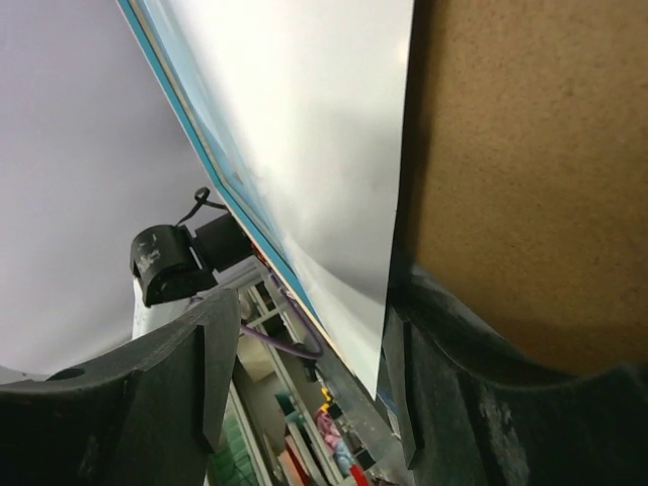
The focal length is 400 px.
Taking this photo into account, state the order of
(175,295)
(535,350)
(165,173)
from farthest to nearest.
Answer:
(165,173) > (175,295) > (535,350)

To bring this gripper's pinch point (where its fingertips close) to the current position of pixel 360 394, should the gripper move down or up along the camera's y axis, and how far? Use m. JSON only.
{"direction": "down", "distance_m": 0.125}

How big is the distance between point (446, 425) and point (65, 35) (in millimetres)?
709

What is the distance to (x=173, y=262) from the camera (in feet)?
1.426

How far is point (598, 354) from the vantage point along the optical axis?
64mm

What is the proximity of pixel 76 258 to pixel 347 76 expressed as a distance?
763 millimetres

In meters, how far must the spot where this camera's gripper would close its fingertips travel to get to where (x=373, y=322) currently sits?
0.025

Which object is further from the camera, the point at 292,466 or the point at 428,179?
the point at 292,466

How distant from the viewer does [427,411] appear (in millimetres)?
85

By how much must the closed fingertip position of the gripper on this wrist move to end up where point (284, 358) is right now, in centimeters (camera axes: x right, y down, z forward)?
(-28.3, 74.9, 253.8)

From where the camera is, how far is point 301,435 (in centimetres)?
208.9

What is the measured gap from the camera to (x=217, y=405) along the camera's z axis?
0.115 meters

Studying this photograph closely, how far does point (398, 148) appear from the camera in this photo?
0.271ft

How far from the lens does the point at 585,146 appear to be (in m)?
0.049

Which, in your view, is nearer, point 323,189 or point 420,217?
point 420,217

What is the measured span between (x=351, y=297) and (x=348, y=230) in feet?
0.121

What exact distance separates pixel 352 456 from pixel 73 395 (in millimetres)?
899

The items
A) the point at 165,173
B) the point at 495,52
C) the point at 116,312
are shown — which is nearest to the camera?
the point at 495,52

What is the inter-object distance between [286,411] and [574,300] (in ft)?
7.703

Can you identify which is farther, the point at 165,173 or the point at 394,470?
the point at 165,173

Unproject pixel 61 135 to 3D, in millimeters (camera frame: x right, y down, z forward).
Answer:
(-412, -171, 610)

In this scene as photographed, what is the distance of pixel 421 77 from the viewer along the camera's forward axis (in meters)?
0.069

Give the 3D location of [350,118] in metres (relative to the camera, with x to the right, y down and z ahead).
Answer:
(0.006, -0.030, 0.095)

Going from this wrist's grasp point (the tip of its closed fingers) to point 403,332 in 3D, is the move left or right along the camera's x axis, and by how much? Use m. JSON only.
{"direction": "right", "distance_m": 0.027}

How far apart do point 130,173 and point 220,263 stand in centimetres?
32.5

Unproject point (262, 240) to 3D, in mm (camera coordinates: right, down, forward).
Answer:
(-55, -4, 340)

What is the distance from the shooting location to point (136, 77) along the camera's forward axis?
2.029 feet
